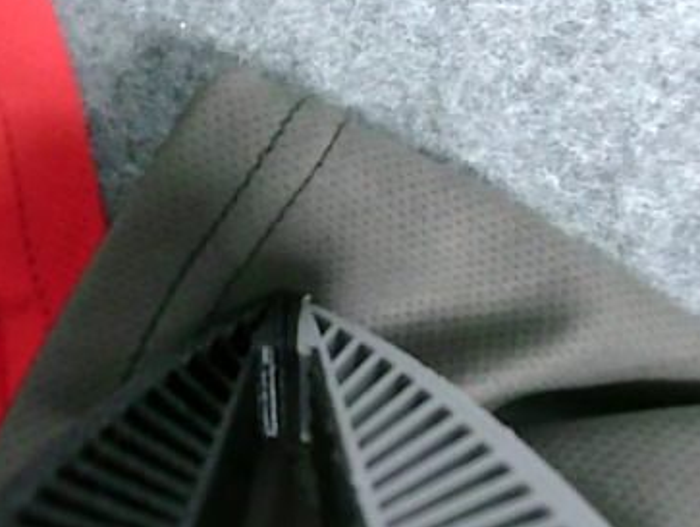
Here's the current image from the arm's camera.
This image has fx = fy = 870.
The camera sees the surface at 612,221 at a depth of 15.4 cm.
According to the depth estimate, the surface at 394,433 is 9.9 cm from the camera.
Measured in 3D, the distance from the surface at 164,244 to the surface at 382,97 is 4.5 cm.
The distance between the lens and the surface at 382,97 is 14.8 cm.
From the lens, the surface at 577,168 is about 15.2 cm away.
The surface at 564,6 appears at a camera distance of 14.9 cm.
